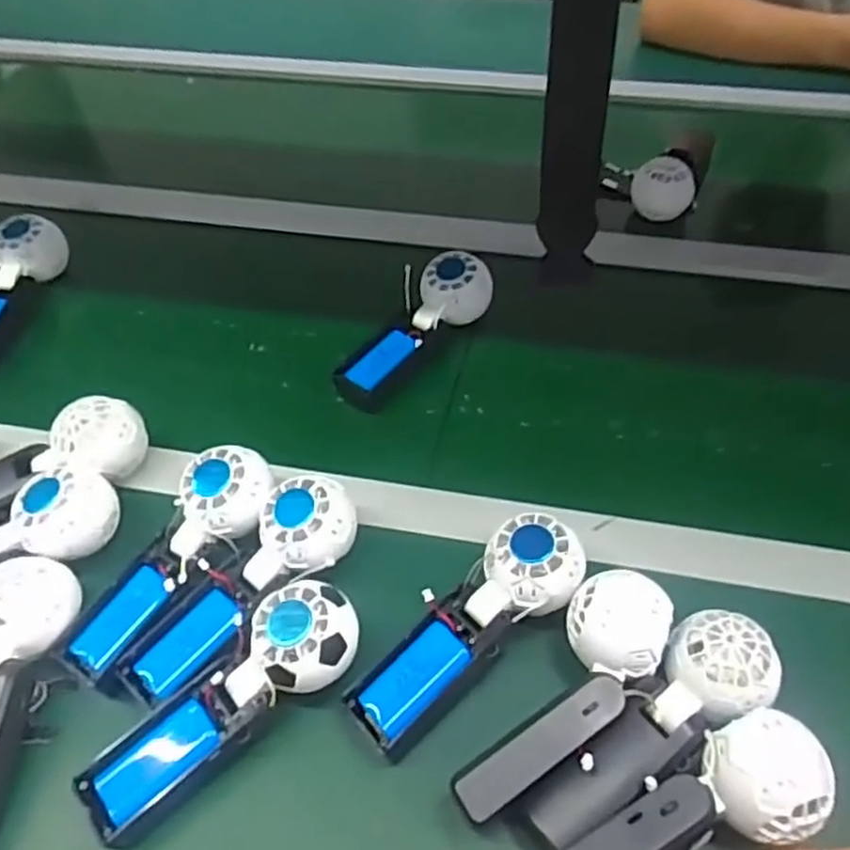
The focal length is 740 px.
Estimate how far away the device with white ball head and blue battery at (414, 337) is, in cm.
65.1
